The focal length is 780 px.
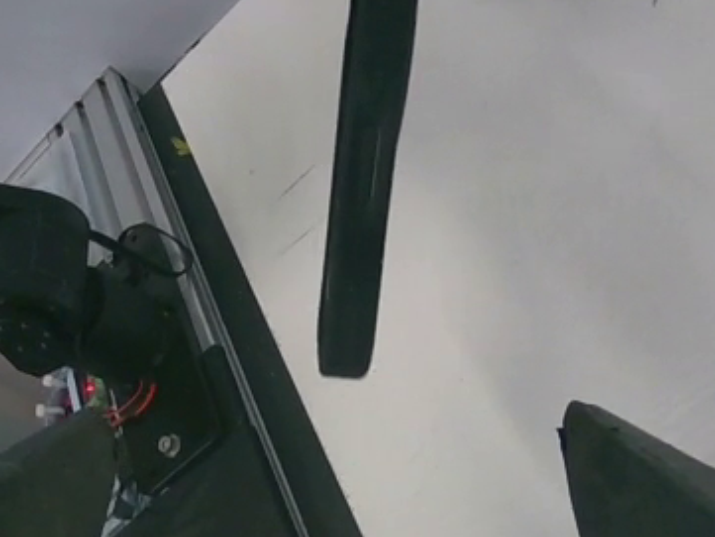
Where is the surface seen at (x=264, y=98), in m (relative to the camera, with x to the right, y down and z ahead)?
(-0.067, -0.120, 0.561)

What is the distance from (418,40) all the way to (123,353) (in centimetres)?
26.4

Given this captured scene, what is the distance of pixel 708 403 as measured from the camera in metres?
0.305

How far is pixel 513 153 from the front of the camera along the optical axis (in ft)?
1.356

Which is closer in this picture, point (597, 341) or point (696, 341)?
point (696, 341)

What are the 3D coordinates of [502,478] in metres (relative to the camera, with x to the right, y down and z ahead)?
(0.065, 0.094, 0.340)

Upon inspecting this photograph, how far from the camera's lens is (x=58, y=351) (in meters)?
0.424

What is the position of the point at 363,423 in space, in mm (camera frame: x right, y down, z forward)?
(3, 80, 394)

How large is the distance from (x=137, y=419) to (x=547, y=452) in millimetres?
264

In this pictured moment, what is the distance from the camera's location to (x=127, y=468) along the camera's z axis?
1.523 feet

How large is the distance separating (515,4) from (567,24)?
0.040 meters

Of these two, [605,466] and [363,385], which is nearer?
[605,466]

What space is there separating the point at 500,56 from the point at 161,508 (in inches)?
12.79

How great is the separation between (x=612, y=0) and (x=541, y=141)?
86mm

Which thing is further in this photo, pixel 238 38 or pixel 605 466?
pixel 238 38

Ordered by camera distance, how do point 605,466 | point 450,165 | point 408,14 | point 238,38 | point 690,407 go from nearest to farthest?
1. point 605,466
2. point 408,14
3. point 690,407
4. point 450,165
5. point 238,38

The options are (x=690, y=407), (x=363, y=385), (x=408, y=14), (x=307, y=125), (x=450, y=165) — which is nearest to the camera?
(x=408, y=14)

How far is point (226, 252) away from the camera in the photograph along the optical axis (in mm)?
518

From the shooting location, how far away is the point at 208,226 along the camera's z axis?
542mm

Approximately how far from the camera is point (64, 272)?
40.6 centimetres

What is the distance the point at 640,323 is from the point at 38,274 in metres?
0.293

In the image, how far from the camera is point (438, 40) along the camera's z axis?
0.482 metres

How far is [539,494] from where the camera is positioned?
0.327 meters
